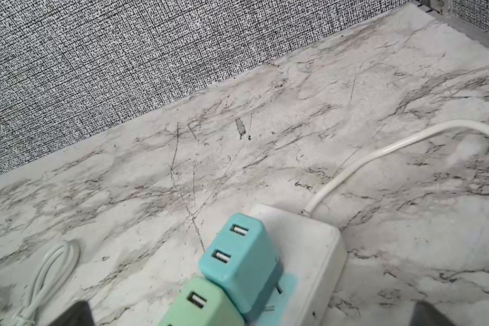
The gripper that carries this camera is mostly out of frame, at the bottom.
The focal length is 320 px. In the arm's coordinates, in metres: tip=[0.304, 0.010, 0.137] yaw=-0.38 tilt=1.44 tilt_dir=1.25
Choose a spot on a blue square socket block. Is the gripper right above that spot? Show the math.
Blue square socket block: at (240, 261)
Spot straight below the gripper: below the picture
Offset right in the picture ≈ -0.031 m
Offset up in the picture ≈ 0.061 m
Picture right, in the arm's axes = (cos(yaw), sin(yaw)) = (cos(-0.38), sin(-0.38)) = (0.929, -0.371)
Picture up, in the arm's axes = (-sin(yaw), cos(yaw)) = (0.371, 0.929)
Move = offset right × picture right + offset up × picture up = -0.031 × (0.929, -0.371) + 0.061 × (0.371, 0.929) = (-0.006, 0.068) m
Target = tip + move = (0.304, 0.010) + (-0.006, 0.068) = (0.298, 0.078) m
Length of the move = √((-0.006)² + 0.068²) = 0.068 m
Lined up (within 0.02 m)? 0.068 ≥ 0.02, so no
